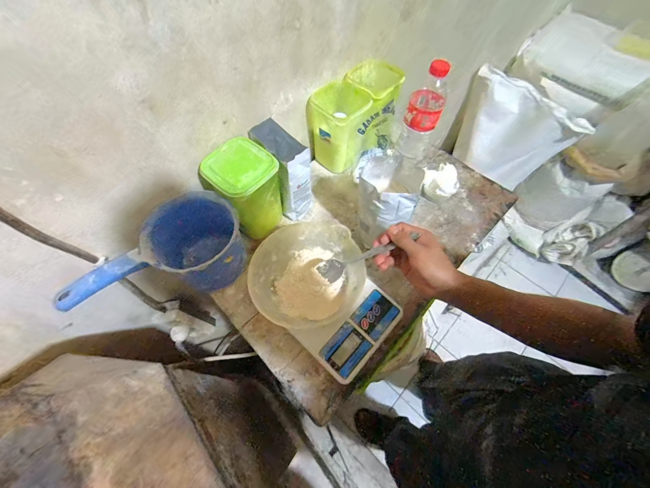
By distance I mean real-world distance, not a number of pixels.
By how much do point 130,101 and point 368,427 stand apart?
127.0cm

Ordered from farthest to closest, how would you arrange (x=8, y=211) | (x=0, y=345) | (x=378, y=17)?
(x=378, y=17)
(x=0, y=345)
(x=8, y=211)

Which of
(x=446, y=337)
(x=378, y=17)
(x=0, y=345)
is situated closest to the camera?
(x=0, y=345)

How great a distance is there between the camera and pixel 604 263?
54.33 inches

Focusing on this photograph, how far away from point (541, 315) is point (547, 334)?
28 millimetres

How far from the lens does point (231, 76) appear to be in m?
0.399

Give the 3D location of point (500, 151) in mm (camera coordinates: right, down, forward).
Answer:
(741, -390, 1195)

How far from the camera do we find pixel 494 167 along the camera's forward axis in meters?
1.266

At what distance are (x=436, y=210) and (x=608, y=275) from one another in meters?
1.424

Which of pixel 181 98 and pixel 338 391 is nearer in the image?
pixel 181 98

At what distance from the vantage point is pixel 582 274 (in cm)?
141.6

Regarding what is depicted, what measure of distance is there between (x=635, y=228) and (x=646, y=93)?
1.870ft

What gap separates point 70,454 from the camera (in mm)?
268

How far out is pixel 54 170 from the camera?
12.53 inches

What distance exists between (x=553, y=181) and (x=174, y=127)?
160.1 centimetres

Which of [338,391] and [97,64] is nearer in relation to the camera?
[97,64]

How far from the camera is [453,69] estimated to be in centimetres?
103.1

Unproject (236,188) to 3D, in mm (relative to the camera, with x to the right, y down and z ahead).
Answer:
(-131, -83, 420)

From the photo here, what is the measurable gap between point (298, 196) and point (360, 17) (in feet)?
1.108

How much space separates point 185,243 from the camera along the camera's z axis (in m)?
0.508

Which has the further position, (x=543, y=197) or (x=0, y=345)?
(x=543, y=197)

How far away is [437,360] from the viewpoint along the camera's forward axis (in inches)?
48.86

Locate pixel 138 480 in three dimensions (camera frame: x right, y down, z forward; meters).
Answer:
(-0.185, 0.236, 0.282)
